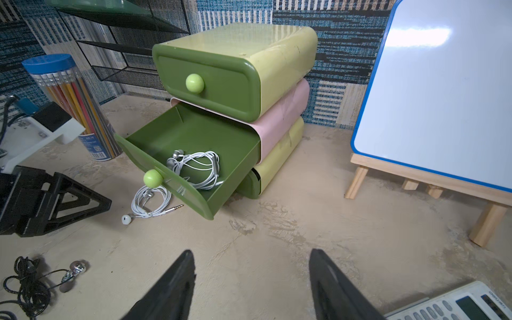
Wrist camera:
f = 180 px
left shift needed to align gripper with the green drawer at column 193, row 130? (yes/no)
Yes.

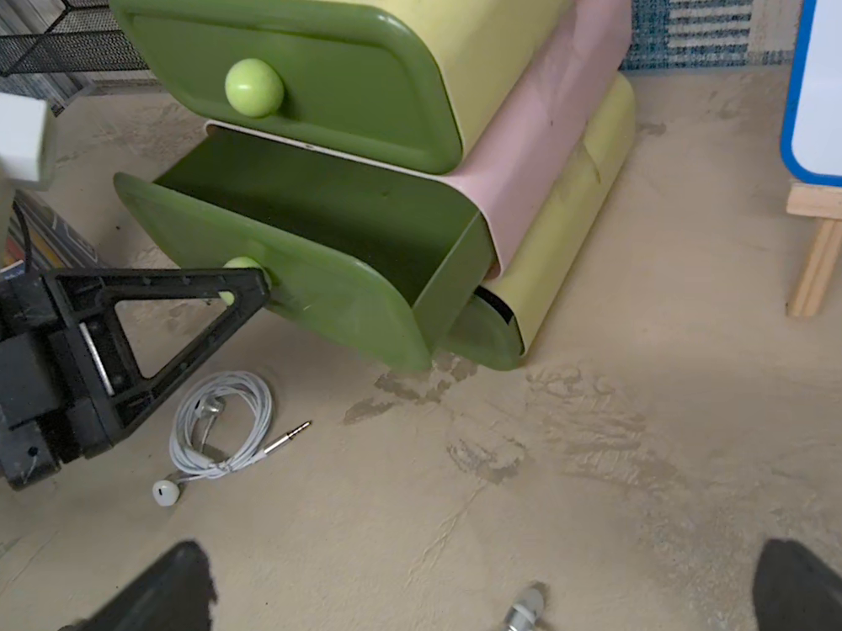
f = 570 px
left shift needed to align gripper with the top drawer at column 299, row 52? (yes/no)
Yes.

